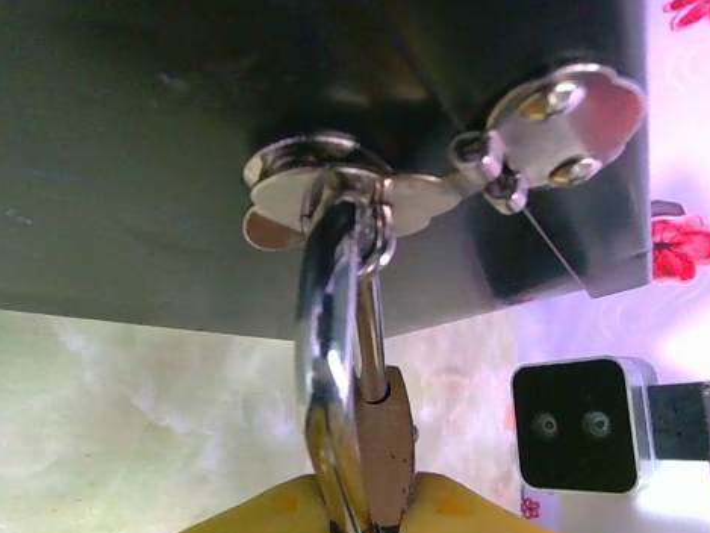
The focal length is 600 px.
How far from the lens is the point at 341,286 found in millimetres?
62

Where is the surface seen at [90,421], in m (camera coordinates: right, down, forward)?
(-0.060, 0.035, 0.133)

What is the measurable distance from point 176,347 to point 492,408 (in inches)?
13.72

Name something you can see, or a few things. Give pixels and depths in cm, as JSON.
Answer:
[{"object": "silvery metal hasp", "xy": [315, 183], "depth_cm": 6.9}]

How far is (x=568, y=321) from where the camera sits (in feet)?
2.028

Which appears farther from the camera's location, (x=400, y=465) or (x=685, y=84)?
(x=685, y=84)

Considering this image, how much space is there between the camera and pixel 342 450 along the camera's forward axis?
0.213 ft

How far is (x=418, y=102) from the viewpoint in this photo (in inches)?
2.45

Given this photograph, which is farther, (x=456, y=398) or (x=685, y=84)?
(x=685, y=84)

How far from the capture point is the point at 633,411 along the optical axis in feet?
0.574

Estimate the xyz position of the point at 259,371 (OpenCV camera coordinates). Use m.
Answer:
(-0.031, 0.034, 0.192)

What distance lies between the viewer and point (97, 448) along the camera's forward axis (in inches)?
5.27

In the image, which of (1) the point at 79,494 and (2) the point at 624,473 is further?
(2) the point at 624,473

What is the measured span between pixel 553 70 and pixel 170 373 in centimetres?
12.8

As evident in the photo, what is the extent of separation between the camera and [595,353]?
0.599m

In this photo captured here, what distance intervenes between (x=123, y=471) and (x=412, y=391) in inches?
7.52

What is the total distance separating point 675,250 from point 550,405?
47.8 cm

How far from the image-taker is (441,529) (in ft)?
0.236
